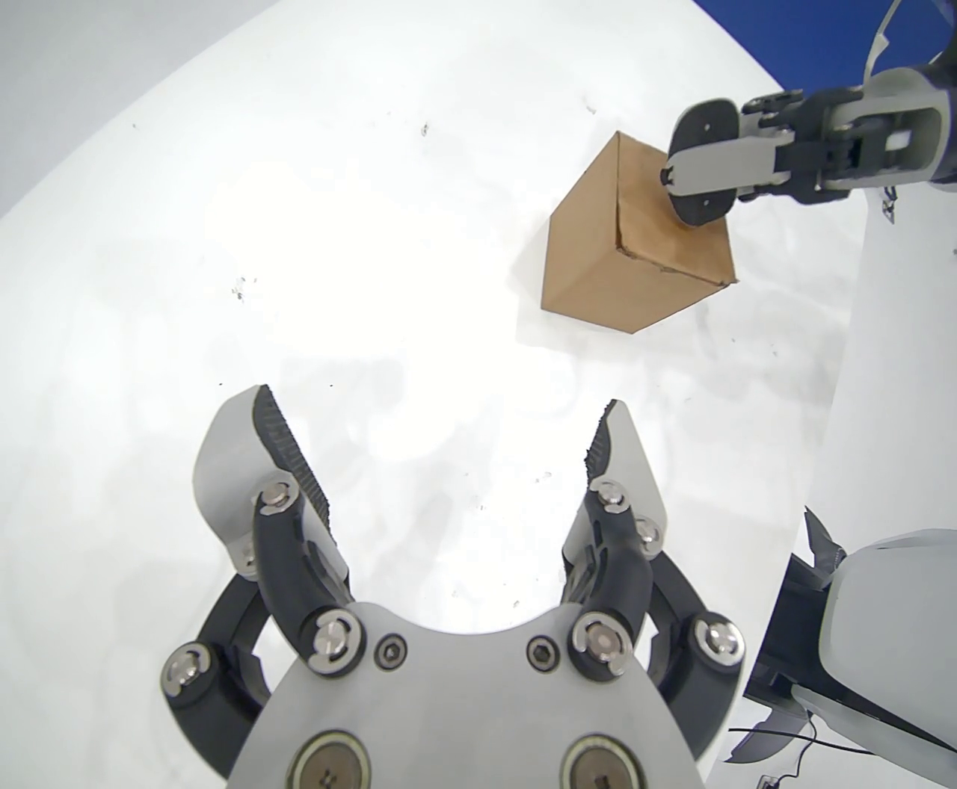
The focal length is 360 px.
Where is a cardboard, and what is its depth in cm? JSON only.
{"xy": [623, 264], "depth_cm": 19.6}
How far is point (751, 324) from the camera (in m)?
0.320
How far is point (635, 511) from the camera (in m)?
0.087
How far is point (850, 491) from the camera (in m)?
1.445
